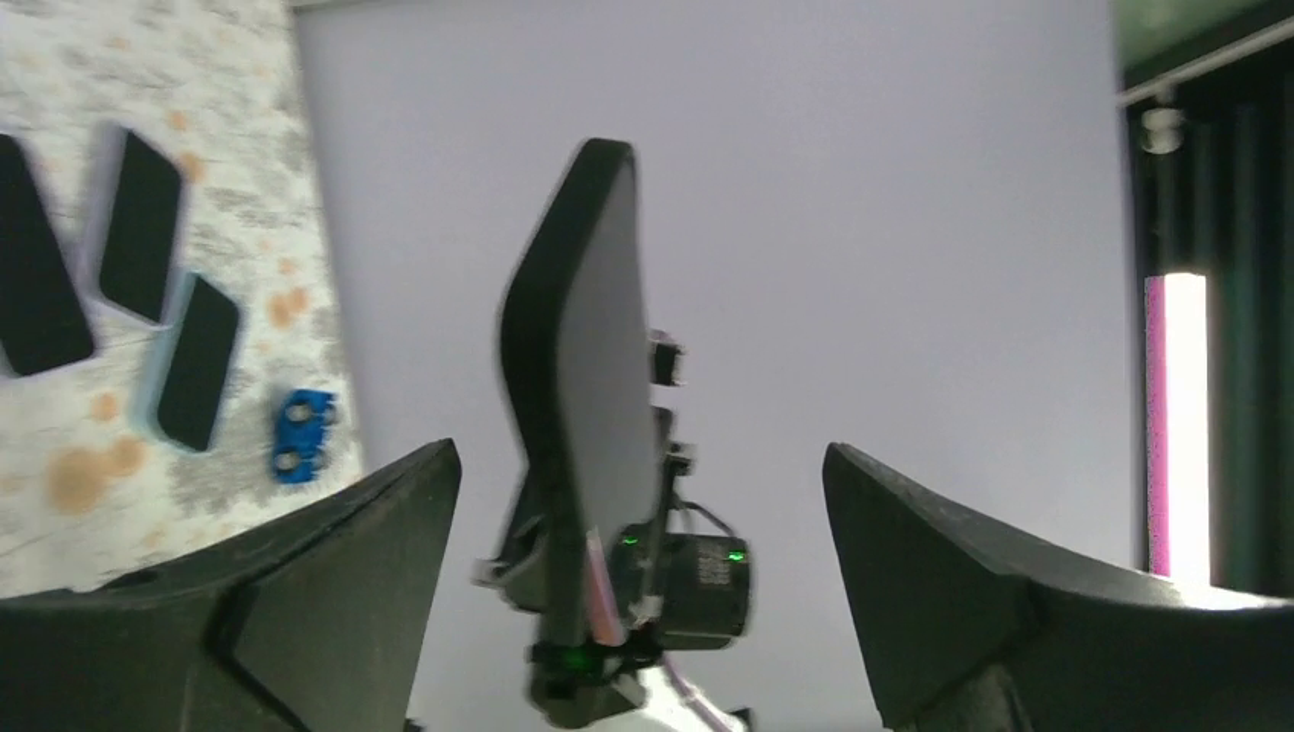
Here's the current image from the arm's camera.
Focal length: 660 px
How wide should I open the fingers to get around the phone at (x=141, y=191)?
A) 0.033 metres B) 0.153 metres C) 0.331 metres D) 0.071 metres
D

